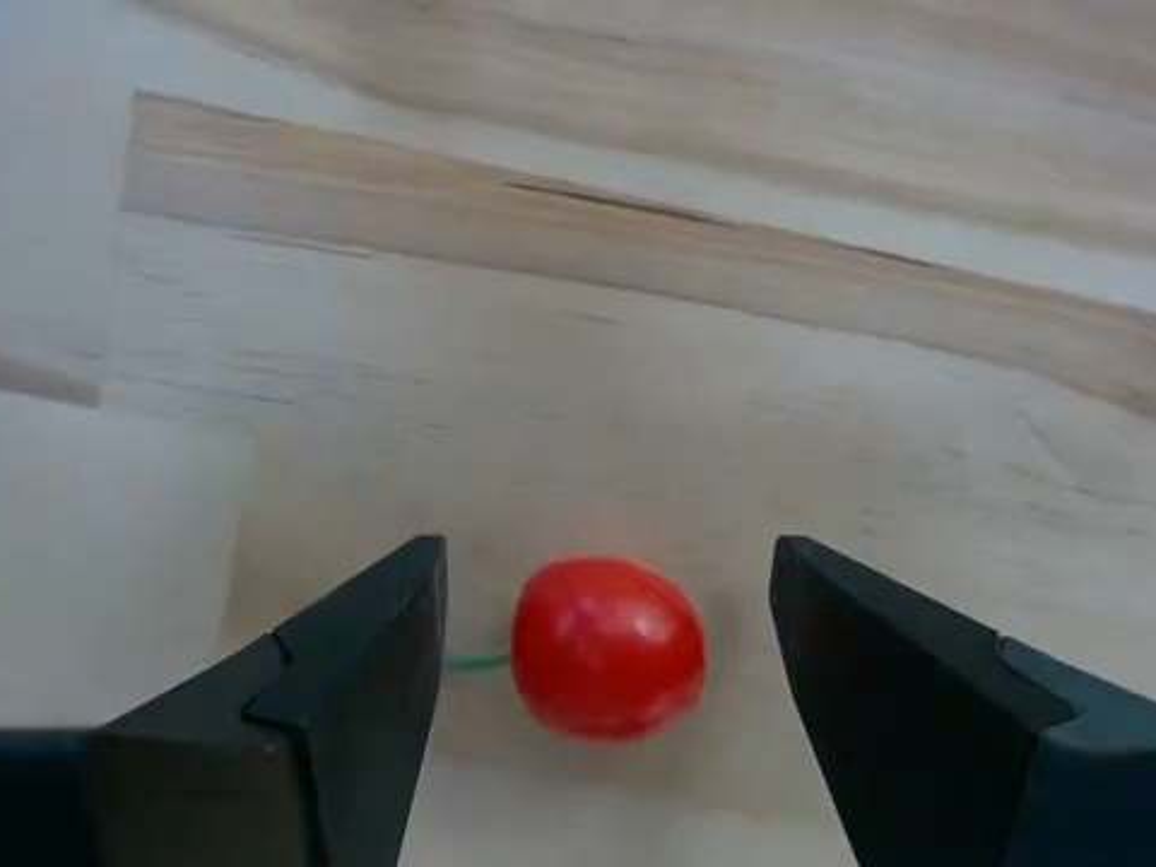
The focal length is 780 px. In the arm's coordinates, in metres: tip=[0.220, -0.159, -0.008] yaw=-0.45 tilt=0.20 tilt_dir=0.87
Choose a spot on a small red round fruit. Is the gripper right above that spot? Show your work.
Small red round fruit: pixel (608, 649)
Where the gripper would land: (627, 576)
Error right in the picture ≈ -0.003 m
Error up in the picture ≈ -0.007 m
Picture right, in the arm's axes = (cos(yaw), sin(yaw)) = (cos(-0.45), sin(-0.45)) = (0.900, -0.435)
Picture up, in the arm's axes = (-sin(yaw), cos(yaw)) = (0.435, 0.900)
Move = error right × picture right + error up × picture up = -0.003 × (0.900, -0.435) + (-0.007) × (0.435, 0.900) = (-0.006, -0.005) m
Target = tip + move = (0.220, -0.159) + (-0.006, -0.005) = (0.214, -0.164) m
Distance to move = √((-0.006)² + (-0.005)²) = 0.008 m
Lined up (within 0.02 m)? 0.008 < 0.02, so yes
